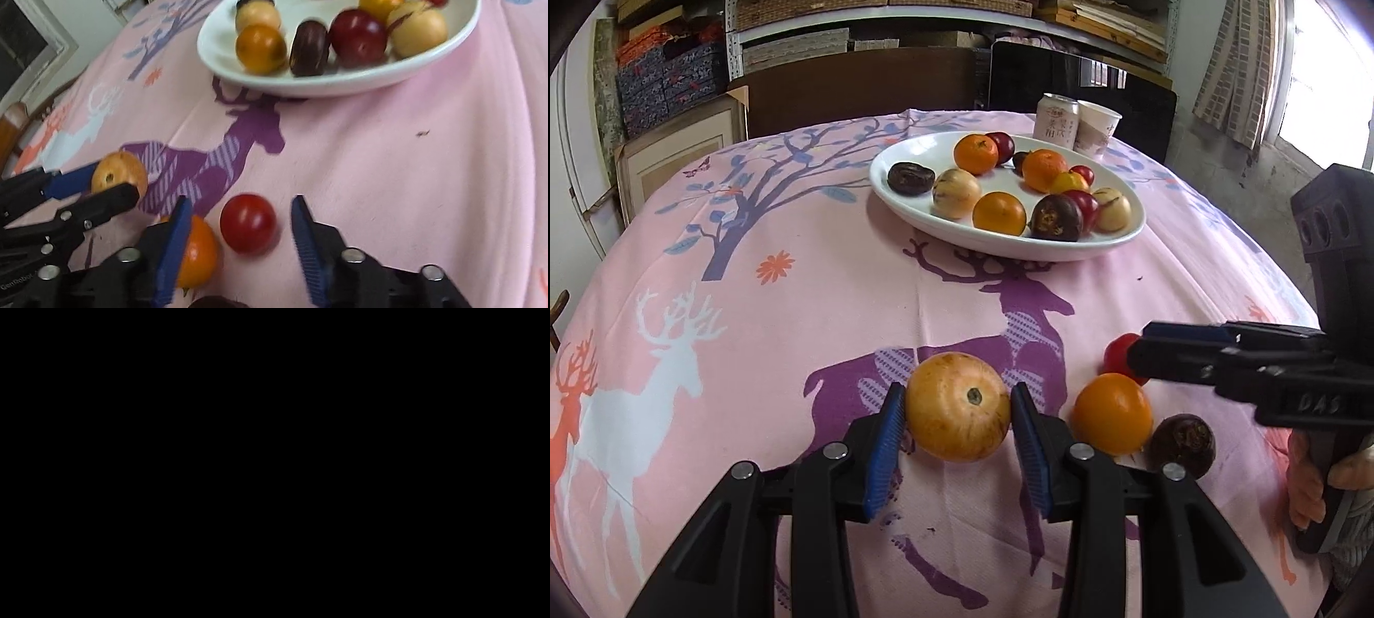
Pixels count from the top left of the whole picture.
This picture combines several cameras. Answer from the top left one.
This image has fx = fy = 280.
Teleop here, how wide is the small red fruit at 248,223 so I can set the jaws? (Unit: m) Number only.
0.029

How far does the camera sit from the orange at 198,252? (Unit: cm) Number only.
12.4

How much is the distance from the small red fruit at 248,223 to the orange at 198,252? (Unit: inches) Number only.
1.2

